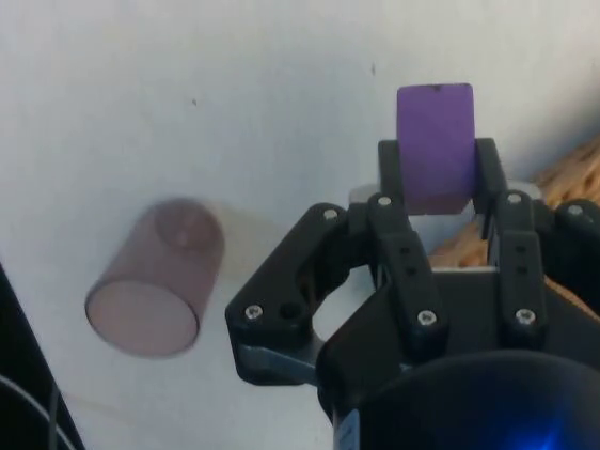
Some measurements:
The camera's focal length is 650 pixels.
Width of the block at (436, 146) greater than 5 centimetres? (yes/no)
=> no
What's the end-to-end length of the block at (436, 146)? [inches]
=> 1.7 inches
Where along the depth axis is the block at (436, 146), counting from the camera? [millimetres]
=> 213 millimetres
